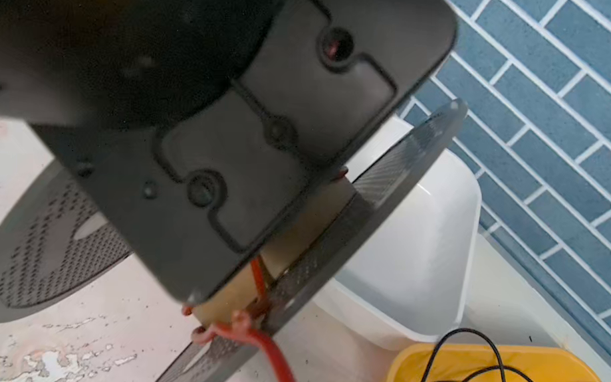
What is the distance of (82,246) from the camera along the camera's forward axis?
182 millimetres

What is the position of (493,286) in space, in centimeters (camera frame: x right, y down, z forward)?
(22.5, 10.5, 54.8)

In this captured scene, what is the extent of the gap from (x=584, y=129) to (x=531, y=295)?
196 mm

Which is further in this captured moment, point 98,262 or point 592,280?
point 592,280

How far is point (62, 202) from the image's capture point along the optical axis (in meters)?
0.142

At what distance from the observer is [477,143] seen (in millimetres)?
582

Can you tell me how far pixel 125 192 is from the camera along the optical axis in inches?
3.10

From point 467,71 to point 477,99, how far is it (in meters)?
0.036

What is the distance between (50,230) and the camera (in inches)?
5.88

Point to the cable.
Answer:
(282,371)

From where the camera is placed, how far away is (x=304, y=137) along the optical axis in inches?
2.96

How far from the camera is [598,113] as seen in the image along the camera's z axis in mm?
477

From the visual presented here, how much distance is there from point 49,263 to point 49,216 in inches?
1.32

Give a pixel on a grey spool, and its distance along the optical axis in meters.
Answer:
(36,260), 0.156 meters

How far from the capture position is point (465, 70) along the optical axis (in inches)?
21.68

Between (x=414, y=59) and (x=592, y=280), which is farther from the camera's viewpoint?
(x=592, y=280)

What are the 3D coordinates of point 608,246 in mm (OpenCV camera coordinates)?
(350, 58, 530)

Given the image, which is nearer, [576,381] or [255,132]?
[255,132]

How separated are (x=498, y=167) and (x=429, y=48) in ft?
1.820
